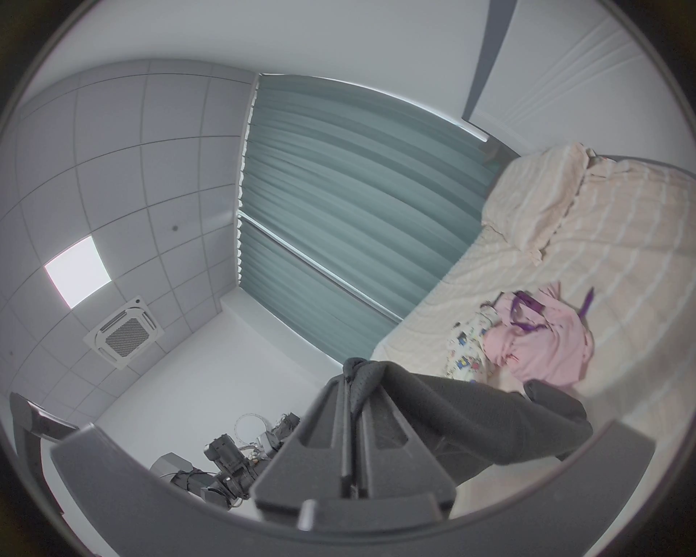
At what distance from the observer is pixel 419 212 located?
1.44 metres

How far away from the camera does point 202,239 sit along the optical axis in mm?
2092

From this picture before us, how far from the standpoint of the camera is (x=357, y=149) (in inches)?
54.63

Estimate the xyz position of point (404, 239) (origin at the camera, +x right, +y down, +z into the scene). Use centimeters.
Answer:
(50.7, -35.1, 161.0)

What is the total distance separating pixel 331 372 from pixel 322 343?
19.74 inches

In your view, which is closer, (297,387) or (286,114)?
(286,114)

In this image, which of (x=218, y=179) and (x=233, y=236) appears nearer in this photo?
(x=218, y=179)

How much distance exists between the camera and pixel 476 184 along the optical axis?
1.16 meters

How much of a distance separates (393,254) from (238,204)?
7.294ft

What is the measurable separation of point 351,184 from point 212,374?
11.125 ft

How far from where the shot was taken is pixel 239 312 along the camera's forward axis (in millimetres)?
3052

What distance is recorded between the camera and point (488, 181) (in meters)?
1.11

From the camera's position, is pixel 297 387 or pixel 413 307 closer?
pixel 413 307

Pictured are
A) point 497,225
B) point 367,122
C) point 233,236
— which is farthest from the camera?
point 233,236

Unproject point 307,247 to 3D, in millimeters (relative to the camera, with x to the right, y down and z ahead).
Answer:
(-465, -363, 2141)

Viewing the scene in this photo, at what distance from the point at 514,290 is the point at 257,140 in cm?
253.2

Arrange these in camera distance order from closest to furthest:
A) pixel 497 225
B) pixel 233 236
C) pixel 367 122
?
pixel 497 225 < pixel 367 122 < pixel 233 236

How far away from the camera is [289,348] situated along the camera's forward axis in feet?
9.66

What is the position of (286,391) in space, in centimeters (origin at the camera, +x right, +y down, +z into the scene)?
(-99.4, 183.5, 269.7)

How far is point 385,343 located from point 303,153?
1.97 meters

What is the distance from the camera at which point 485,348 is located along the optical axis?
1.301ft

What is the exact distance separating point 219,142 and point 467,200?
2494 mm

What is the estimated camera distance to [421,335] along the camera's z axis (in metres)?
1.03
